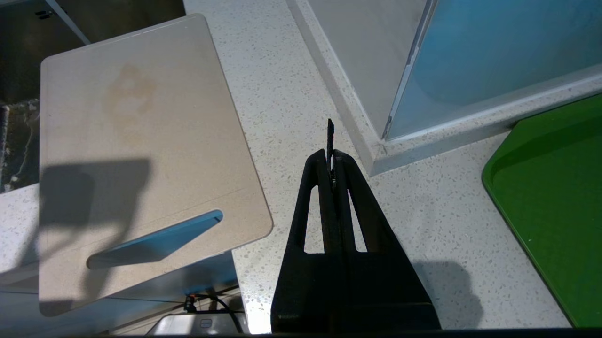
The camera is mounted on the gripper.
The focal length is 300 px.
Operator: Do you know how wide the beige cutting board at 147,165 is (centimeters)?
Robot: My estimate is 24.8 cm.
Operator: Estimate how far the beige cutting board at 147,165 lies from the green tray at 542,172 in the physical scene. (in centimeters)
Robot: approx 46.1 cm
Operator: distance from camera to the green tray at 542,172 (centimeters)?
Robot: It's about 34.0 cm away.
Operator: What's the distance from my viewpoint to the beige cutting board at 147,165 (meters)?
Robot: That's 0.364 m.
